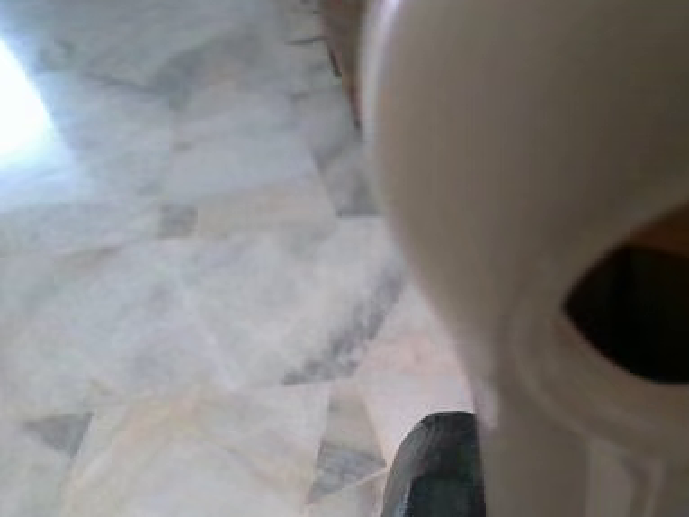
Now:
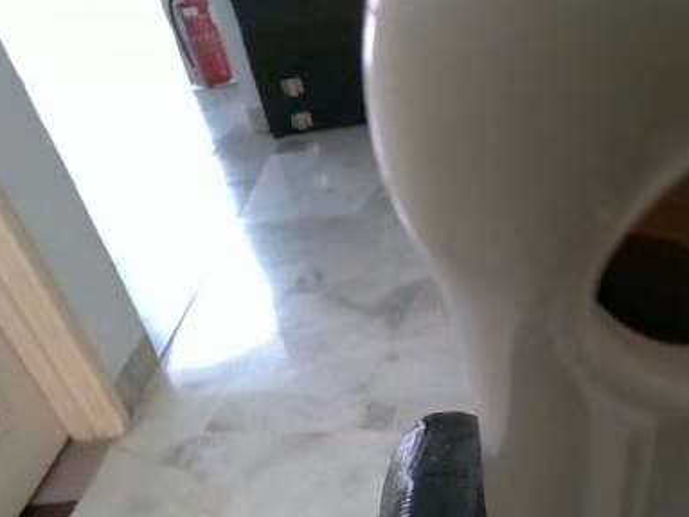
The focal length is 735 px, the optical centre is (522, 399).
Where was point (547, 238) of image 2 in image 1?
moved
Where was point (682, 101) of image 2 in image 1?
on the gripper
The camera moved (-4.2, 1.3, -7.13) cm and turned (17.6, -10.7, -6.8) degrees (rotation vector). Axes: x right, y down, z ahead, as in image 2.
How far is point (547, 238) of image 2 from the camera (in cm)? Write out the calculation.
Match in image 1: it moved, so can't triangulate
Depth ≈ 5.4 cm
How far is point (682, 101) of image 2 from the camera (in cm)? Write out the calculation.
Match in image 1: it moves with the camera, so can't triangulate
Depth ≈ 5.2 cm
